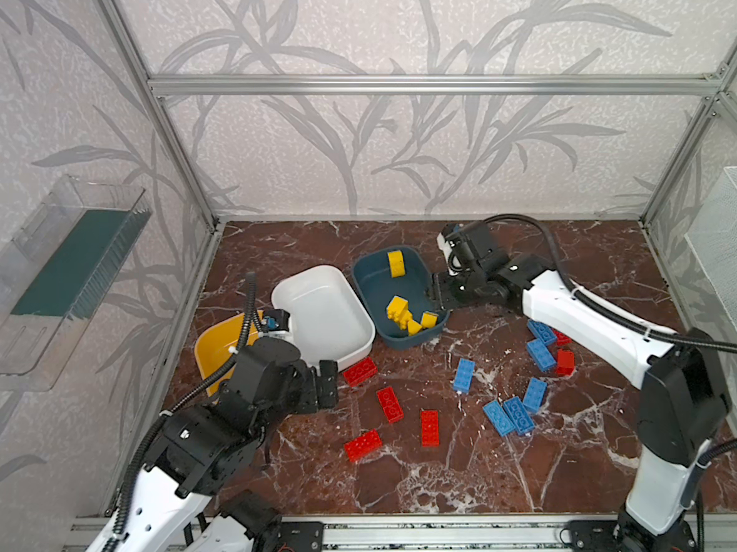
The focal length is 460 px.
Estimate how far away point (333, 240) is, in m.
1.20
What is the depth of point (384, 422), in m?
0.88
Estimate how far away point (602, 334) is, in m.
0.53
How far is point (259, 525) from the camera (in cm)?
64.7
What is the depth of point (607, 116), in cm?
105.1
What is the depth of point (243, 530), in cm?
63.4
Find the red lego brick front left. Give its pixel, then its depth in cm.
(367, 442), 84.0 cm
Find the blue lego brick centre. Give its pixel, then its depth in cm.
(465, 375), 93.5 cm
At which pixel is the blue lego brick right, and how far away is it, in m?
(533, 397), 0.903 m
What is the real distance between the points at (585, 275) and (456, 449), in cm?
52.7
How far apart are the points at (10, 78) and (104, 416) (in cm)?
58.6
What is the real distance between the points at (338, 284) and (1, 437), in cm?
60.7
